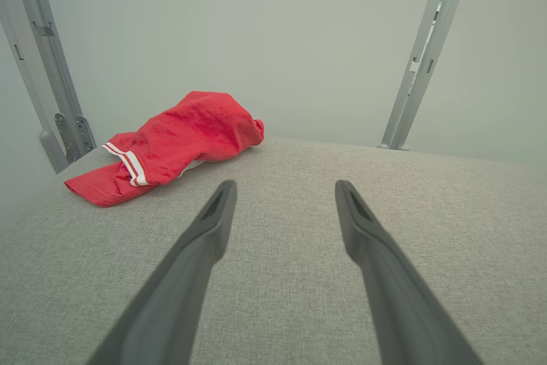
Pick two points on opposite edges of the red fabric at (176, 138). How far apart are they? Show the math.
Actual size ~ 23.8 cm
Edges: (66, 185), (245, 110)
Size in pixels = sqrt((245 - 66)**2 + (185 - 110)**2) = 194 px
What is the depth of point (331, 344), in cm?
17.9
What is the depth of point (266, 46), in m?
0.650
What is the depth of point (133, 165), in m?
0.299
